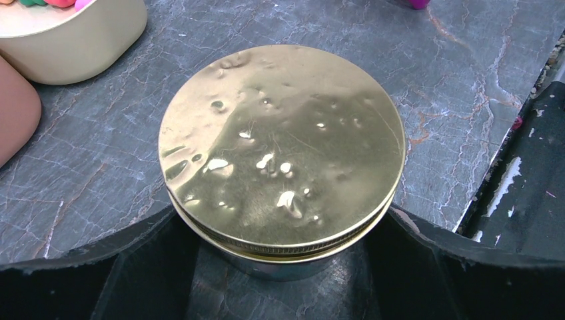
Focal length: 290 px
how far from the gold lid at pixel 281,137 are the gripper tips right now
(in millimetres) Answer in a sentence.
The gold lid at pixel 281,137 sits 64 mm from the gripper's fingertips.

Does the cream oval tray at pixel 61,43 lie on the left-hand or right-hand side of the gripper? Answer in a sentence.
With respect to the fingers, the cream oval tray at pixel 61,43 is located on the left.

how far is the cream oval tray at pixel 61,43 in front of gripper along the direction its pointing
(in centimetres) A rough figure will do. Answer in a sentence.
The forward offset of the cream oval tray at pixel 61,43 from the gripper's fingertips along the gripper's pointing direction is 8 cm.

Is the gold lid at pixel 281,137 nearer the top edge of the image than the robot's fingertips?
Yes.

